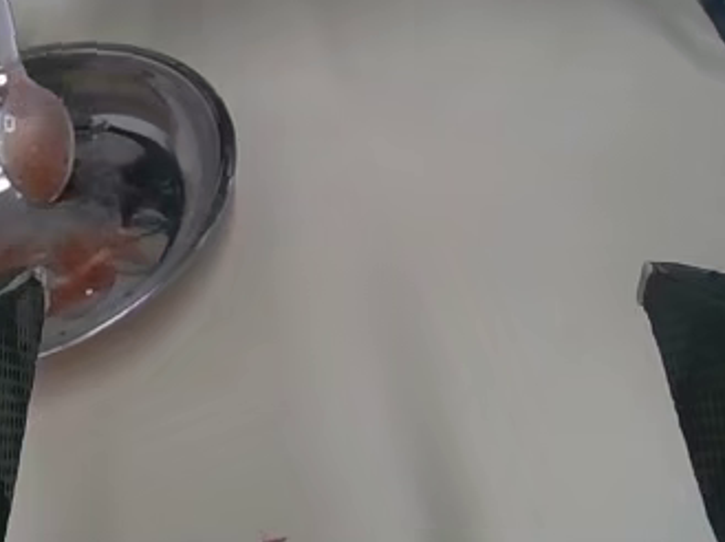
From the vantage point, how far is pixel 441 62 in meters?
0.31

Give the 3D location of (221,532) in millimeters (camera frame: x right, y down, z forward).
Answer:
(-34, 63, 210)

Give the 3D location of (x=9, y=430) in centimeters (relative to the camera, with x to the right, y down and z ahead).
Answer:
(-3.4, 1.6, 8.3)

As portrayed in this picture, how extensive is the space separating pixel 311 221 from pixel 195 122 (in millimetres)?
52

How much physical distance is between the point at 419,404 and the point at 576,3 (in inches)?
7.01

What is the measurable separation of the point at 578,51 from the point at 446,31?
0.05m

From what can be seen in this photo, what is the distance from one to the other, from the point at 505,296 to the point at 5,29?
0.19 m

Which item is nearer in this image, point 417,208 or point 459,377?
point 459,377

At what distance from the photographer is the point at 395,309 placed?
0.25 meters

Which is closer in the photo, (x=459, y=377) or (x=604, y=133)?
(x=459, y=377)

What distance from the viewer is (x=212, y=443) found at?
0.738 ft

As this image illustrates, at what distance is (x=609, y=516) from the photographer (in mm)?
207

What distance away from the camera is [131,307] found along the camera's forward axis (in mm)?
231

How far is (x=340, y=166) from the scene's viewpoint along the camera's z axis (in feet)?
0.93

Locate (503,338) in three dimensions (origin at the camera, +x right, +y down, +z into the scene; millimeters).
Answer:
(37, 18, 238)

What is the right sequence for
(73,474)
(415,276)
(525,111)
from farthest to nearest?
(525,111)
(415,276)
(73,474)

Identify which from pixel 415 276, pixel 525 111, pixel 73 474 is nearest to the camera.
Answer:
pixel 73 474

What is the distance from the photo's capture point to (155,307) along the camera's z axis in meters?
0.25

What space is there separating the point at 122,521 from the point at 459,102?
0.17 meters

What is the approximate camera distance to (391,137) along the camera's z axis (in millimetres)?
288

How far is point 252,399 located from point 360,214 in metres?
0.07

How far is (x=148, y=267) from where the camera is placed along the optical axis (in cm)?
26.0

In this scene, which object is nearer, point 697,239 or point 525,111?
point 697,239
